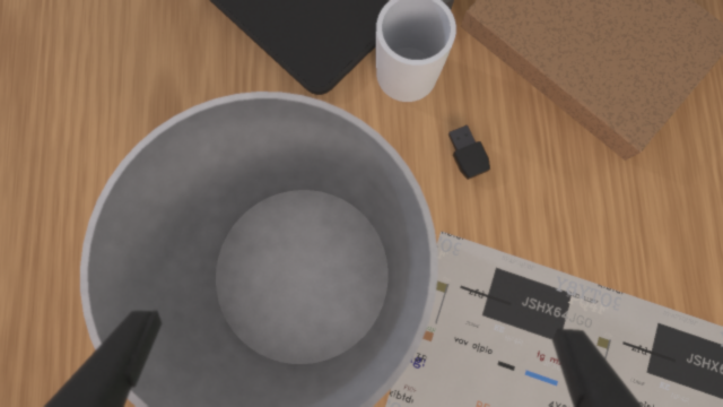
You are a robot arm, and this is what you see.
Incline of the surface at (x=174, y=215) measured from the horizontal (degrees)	86
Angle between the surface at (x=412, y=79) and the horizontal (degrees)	88
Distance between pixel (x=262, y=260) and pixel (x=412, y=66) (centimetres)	13.3
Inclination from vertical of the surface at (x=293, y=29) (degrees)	90
